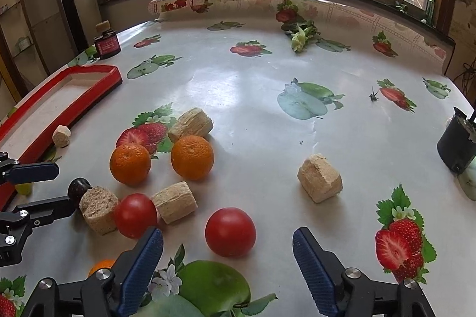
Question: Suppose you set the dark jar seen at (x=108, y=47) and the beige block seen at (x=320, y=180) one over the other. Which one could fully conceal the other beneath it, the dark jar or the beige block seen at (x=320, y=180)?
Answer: the dark jar

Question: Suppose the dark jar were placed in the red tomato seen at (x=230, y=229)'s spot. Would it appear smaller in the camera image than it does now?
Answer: no

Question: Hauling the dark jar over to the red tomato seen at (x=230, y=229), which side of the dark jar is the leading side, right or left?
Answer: right

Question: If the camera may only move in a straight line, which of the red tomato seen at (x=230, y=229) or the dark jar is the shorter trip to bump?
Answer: the red tomato

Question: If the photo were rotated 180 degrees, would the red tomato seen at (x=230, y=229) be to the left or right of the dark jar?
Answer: left

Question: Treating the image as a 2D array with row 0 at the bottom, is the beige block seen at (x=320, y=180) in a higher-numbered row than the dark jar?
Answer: no

